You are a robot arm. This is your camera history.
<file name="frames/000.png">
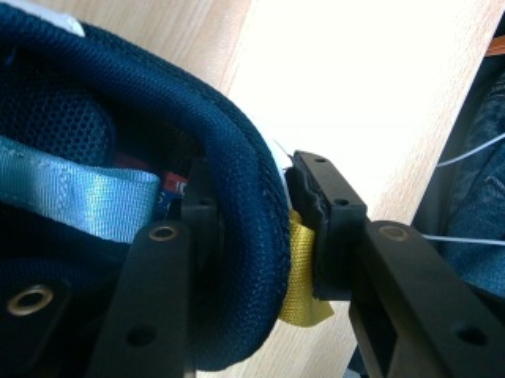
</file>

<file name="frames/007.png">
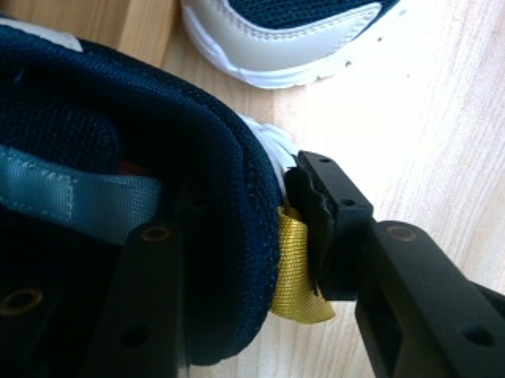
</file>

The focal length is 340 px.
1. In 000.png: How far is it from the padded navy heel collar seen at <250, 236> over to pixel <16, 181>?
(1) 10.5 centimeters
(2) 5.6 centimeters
2
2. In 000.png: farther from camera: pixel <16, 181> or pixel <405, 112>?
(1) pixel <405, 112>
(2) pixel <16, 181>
1
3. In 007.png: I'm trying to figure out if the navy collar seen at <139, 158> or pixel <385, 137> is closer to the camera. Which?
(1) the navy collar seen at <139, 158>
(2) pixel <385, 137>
1
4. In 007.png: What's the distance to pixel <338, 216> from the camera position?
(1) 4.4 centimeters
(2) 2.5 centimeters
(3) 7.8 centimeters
3
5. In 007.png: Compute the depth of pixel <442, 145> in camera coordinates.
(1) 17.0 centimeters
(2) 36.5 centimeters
1
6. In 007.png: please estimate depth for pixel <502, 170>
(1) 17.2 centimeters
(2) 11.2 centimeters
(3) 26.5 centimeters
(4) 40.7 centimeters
1
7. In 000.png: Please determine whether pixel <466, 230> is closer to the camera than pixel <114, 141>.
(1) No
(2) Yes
1
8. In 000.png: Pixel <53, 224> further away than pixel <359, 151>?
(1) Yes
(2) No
2
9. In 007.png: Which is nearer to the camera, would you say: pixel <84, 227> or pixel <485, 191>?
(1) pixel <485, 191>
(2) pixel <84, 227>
2
